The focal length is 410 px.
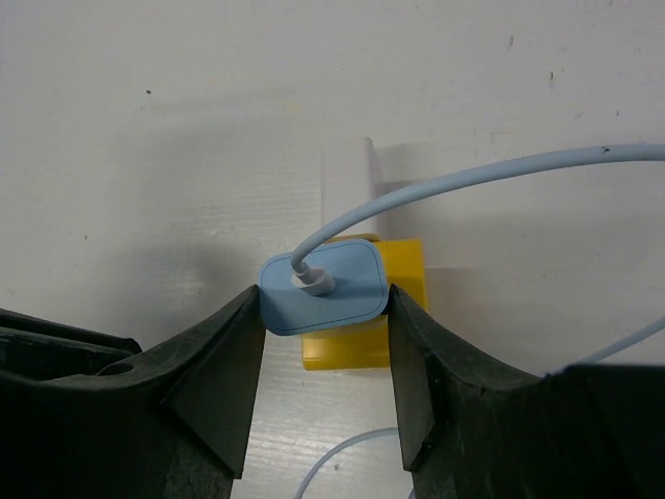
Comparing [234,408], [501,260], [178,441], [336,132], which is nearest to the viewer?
[178,441]

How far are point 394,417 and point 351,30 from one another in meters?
0.26

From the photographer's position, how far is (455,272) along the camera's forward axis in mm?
240

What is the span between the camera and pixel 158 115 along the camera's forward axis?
31.4 centimetres

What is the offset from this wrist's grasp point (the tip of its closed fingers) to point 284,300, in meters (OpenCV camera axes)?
(-0.013, -0.001, -0.018)

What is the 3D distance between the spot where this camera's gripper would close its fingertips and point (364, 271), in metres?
0.03

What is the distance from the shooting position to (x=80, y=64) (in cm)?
34.5

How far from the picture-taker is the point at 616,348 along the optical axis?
0.21 m

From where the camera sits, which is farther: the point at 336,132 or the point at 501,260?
the point at 336,132

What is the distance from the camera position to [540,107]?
0.25 m

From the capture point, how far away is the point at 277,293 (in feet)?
0.43

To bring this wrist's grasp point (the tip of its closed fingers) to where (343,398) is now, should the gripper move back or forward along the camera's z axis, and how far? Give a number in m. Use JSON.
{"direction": "forward", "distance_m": 0.091}

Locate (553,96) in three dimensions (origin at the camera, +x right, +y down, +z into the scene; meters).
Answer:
(0.131, -0.093, 0.248)

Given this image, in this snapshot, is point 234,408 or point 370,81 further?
point 370,81

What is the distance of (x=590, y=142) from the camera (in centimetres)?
23.8

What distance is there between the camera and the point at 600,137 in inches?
9.33

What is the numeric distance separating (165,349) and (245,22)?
0.981ft

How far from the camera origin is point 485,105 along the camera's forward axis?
25.7cm

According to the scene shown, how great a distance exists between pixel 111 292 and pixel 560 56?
341 millimetres

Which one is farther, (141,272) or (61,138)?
(61,138)

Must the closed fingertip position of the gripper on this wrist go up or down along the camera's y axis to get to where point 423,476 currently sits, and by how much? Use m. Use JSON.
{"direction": "down", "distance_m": 0.025}

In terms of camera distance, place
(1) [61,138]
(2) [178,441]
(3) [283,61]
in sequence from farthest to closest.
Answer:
1. (1) [61,138]
2. (3) [283,61]
3. (2) [178,441]

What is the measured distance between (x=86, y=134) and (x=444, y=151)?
0.28m

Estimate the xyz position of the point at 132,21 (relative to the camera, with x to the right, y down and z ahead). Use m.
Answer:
(-0.176, -0.191, 0.341)

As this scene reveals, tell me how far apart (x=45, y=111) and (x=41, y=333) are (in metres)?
0.26

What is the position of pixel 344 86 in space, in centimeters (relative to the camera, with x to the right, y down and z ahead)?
(0.3, -11.2, 28.2)

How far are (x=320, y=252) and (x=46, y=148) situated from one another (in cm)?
32.1
